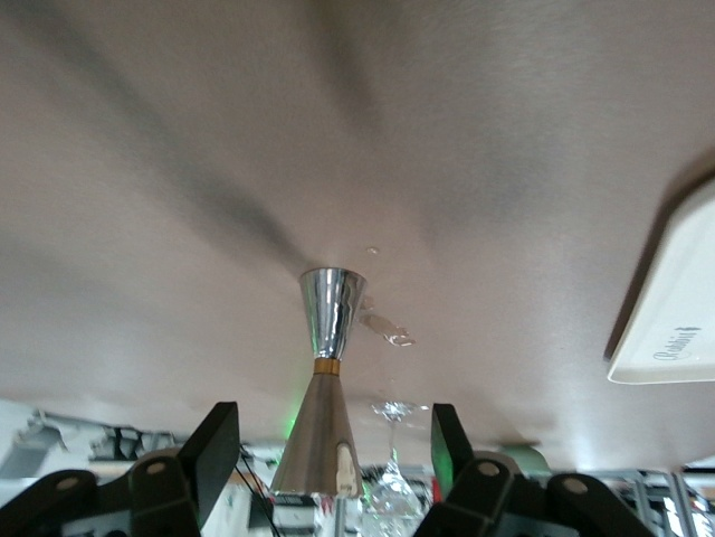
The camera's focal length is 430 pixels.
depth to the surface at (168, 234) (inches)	9
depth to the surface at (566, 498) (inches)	4
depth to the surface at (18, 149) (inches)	7
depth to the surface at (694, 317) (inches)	11
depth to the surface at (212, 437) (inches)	5
